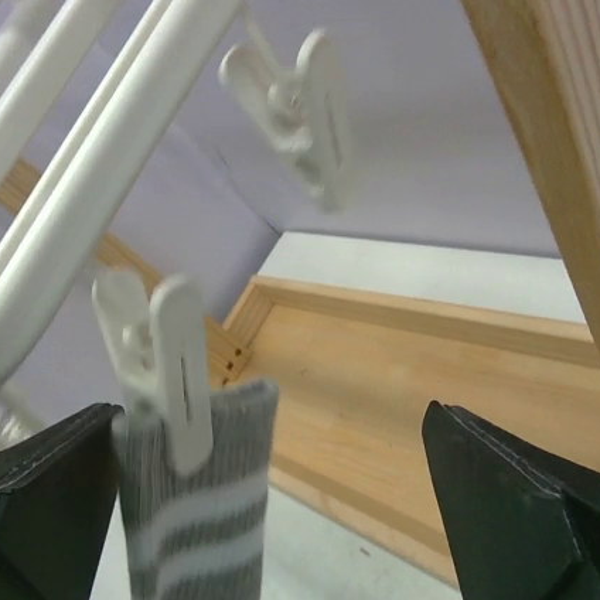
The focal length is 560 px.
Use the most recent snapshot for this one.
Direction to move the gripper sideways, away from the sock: right.
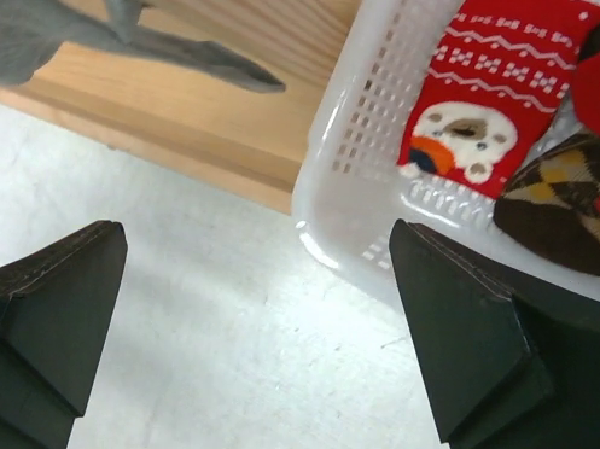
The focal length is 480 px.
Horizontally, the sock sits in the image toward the right.
